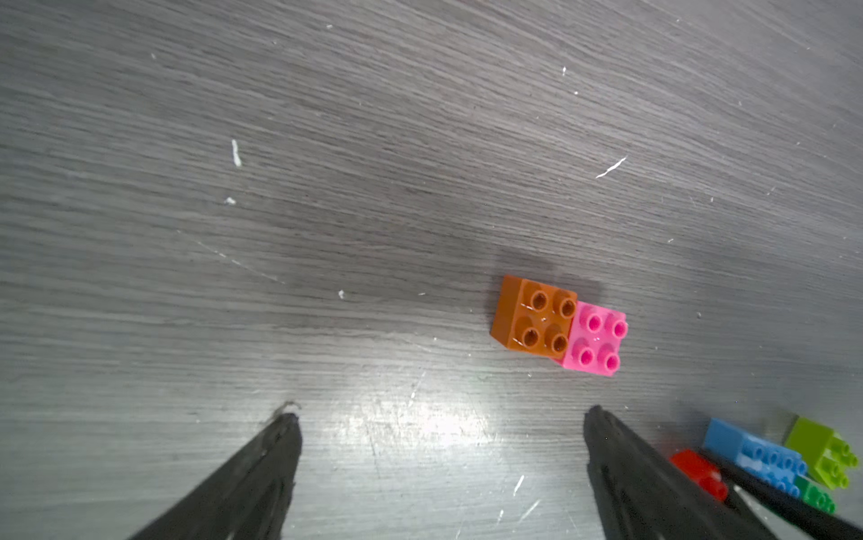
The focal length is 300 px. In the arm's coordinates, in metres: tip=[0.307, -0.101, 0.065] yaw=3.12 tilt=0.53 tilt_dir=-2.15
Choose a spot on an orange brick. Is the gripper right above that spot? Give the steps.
Orange brick: pixel (535, 313)
Where the gripper would land: (408, 370)
Gap right in the image ~ 0.055 m
Gap up in the image ~ 0.026 m
Image right, in the arm's axes = (cos(yaw), sin(yaw)) = (cos(3.12), sin(3.12)) = (-1.000, 0.022)
Image up, in the arm's axes = (-sin(yaw), cos(yaw)) = (-0.022, -1.000)
Move = gap right * image right + gap up * image up = 0.055 * (-1.000, 0.022) + 0.026 * (-0.022, -1.000) = (-0.056, -0.025) m
Goal = tip + move = (0.307, -0.101) + (-0.056, -0.025) = (0.251, -0.126) m
Distance to move = sqrt((-0.056)**2 + (-0.025)**2) = 0.061 m
Lined up (within 0.02 m)? 0.061 >= 0.02, so no
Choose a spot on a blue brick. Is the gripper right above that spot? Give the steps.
Blue brick: pixel (774, 464)
Where the gripper would land: (408, 370)
Gap right in the image ~ 0.217 m
Gap up in the image ~ -0.068 m
Image right, in the arm's axes = (cos(yaw), sin(yaw)) = (cos(3.12), sin(3.12)) = (-1.000, 0.022)
Image up, in the arm's axes = (-sin(yaw), cos(yaw)) = (-0.022, -1.000)
Move = gap right * image right + gap up * image up = 0.217 * (-1.000, 0.022) + (-0.068) * (-0.022, -1.000) = (-0.216, 0.073) m
Goal = tip + move = (0.307, -0.101) + (-0.216, 0.073) = (0.091, -0.028) m
Distance to move = sqrt((-0.216)**2 + 0.073**2) = 0.228 m
Lined up (within 0.02 m)? 0.228 >= 0.02, so no
